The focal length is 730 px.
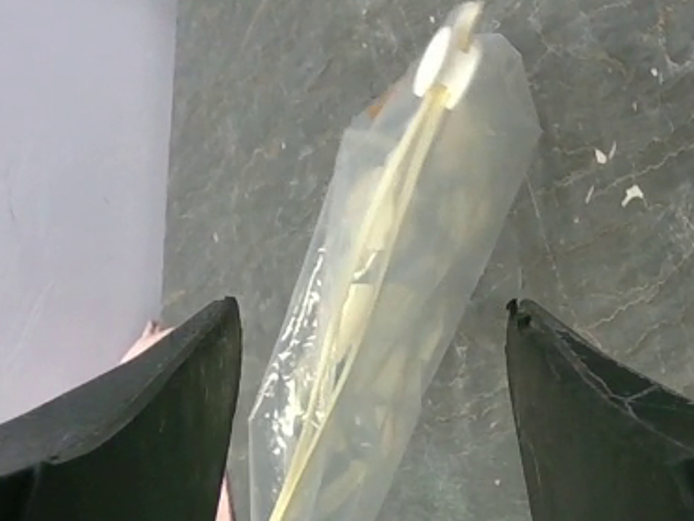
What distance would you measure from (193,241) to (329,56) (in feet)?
0.907

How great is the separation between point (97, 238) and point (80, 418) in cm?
80.1

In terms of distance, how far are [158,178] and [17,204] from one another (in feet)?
0.502

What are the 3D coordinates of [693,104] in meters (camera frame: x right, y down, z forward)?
(0.137, -0.062, 0.278)

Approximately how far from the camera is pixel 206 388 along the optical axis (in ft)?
0.395

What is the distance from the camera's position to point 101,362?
84.0 centimetres

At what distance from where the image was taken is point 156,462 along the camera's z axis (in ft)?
0.311

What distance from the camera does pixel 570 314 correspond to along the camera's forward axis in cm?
32.4

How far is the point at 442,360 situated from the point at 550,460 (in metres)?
0.286

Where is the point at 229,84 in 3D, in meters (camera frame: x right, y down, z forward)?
(-0.110, -0.166, 0.680)

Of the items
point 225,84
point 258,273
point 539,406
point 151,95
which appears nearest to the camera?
point 539,406

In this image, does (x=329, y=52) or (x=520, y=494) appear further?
(x=329, y=52)

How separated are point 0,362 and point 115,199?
8.55 inches

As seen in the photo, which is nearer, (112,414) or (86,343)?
(112,414)

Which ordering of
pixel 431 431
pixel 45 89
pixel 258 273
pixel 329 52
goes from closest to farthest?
pixel 431 431
pixel 329 52
pixel 258 273
pixel 45 89

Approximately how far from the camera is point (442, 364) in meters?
0.395

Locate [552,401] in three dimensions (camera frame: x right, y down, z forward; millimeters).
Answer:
(31, 21, 108)

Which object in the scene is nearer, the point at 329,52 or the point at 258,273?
the point at 329,52

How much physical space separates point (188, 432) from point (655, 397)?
66mm

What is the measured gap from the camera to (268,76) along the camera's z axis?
61.0 cm

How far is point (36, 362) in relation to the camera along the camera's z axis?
80.3 centimetres

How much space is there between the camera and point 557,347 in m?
0.113

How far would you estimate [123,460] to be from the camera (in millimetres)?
83
